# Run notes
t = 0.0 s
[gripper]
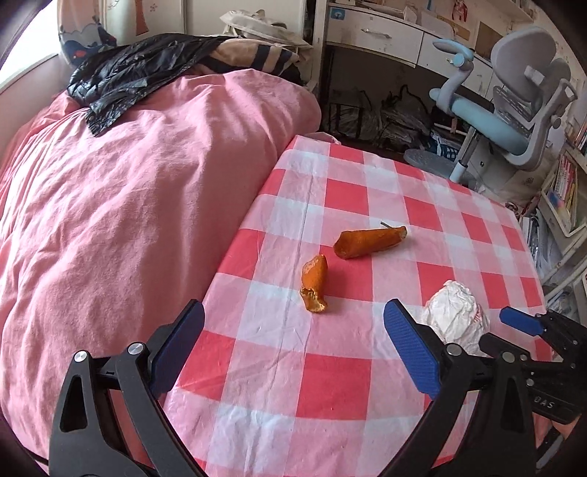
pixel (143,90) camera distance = 31 centimeters.
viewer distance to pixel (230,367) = 15 centimeters.
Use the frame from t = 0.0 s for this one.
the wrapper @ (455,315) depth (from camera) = 16 centimeters.
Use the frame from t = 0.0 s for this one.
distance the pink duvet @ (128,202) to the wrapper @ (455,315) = 32 centimeters.
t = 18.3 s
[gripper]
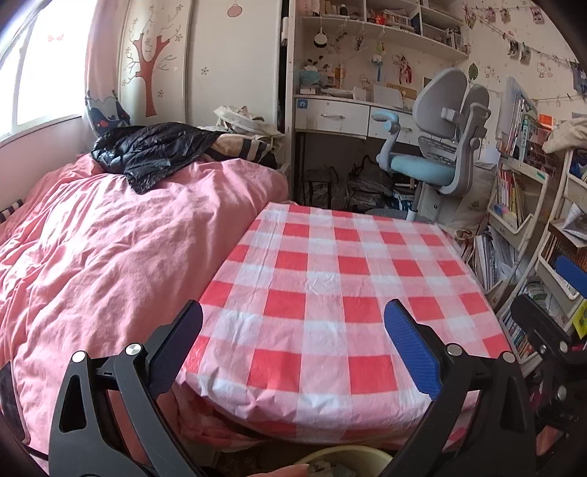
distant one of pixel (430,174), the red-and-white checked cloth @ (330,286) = Pixel (430,174).
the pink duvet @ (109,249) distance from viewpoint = 30 centimeters.
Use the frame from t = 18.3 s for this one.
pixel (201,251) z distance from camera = 37 centimeters.
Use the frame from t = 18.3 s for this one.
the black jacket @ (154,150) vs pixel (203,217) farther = The black jacket @ (154,150).
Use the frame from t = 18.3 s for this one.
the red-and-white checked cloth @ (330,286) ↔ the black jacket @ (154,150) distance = 78 centimeters.
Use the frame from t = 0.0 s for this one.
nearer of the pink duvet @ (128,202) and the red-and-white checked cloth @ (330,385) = The red-and-white checked cloth.
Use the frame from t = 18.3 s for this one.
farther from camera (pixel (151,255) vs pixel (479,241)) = Pixel (479,241).
